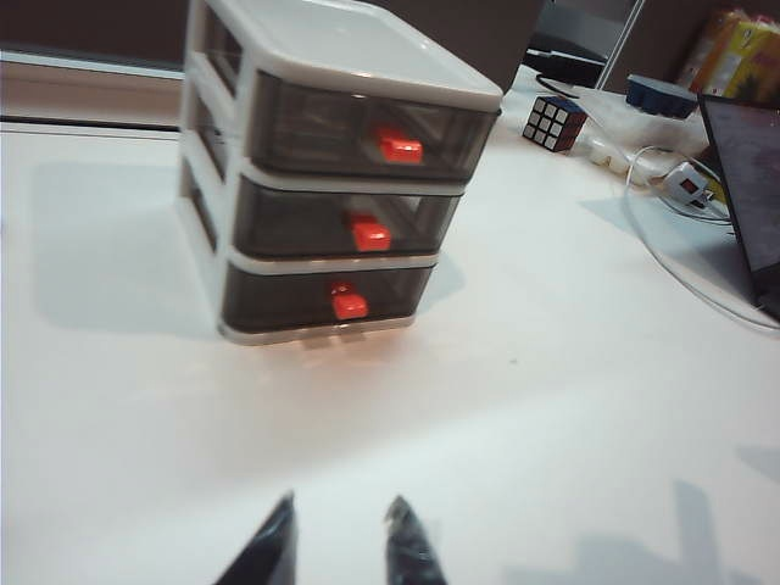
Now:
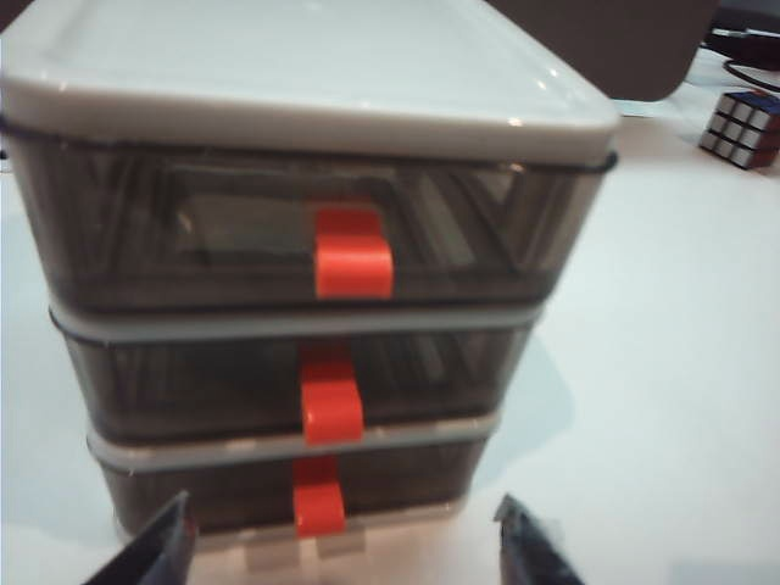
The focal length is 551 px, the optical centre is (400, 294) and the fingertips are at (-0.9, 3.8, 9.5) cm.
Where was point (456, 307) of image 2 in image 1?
[428, 183]
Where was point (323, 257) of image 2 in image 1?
[388, 142]
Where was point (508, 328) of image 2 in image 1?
[449, 198]
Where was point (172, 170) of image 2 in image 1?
[310, 98]
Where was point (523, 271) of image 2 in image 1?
[456, 169]
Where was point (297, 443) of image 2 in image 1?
[345, 262]
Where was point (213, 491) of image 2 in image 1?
[289, 298]
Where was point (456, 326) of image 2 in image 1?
[426, 194]
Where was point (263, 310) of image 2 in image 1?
[345, 176]
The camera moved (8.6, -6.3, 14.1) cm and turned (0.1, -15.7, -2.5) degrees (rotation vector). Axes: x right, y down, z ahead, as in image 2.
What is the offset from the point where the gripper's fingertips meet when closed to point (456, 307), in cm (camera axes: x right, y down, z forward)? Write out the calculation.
In image 1: (428, 183)
Lens distortion: small
Corrected for the turn = (428, 183) rotated by (-0.1, 15.7, 2.5) degrees = (591, 183)
Parallax in x = 591 - 456 = 135 px
Pixels from centre = 591 - 400 = 191 px
Depth = (focal length * move right - pixels from centre * move ahead) / parallax = (551 * 8.6 - 191 * 14.1) / 135 = (4738.6 - 2693.1) / 135 = 2045.5 / 135 = 15.2 cm
Right of the camera = (x - centre x) * depth / focal length = (456 - 400) * 15.2 / 551 = 1.5 cm
Down from the camera = (y - centre y) * depth / focal length = (307 - 294) * 15.2 / 551 = 0.4 cm
Offset = (right, down, depth) - fingertips = (1.5, 0.4, 15.2) - (-0.9, 3.8, 9.5) = (2.4, -3.4, 5.7) cm
Between the fingers? no
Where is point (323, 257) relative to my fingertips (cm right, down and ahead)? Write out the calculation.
In image 1: (388, 142)
Lens distortion: small
Corrected for the turn = (388, 142) rotated by (-0.1, 15.7, 2.5) degrees = (549, 141)
Parallax in x = 549 - 323 = 226 px
Pixels from centre = 549 - 400 = 149 px
Depth = (focal length * move right - pixels from centre * move ahead) / parallax = (551 * 8.6 - 149 * 14.1) / 226 = (4738.6 - 2100.9) / 226 = 2637.7 / 226 = 11.7 cm
Right of the camera = (x - centre x) * depth / focal length = (323 - 400) * 11.7 / 551 = -1.6 cm
Down from the camera = (y - centre y) * depth / focal length = (257 - 294) * 11.7 / 551 = -0.8 cm
Offset = (right, down, depth) - fingertips = (-1.6, -0.8, 11.7) - (-0.9, 3.8, 9.5) = (-0.7, -4.6, 2.2) cm
Between the fingers? no
